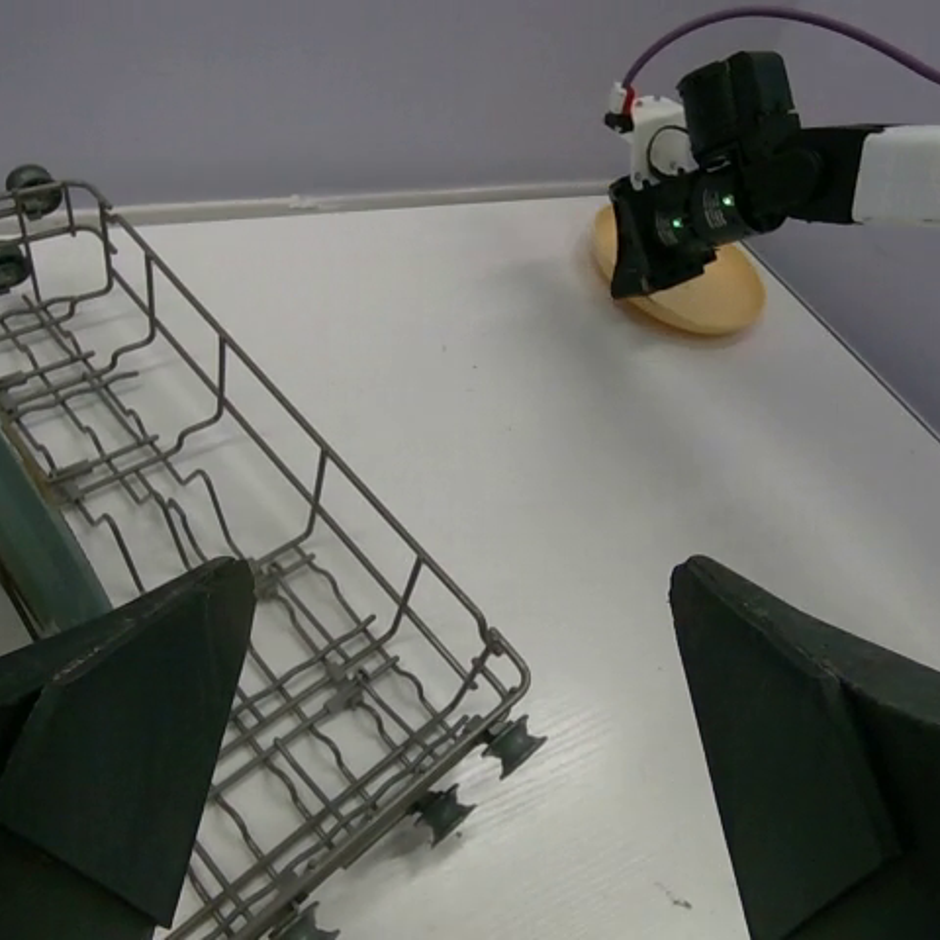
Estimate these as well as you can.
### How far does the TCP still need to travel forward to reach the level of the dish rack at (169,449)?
10 in

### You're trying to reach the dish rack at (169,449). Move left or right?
left

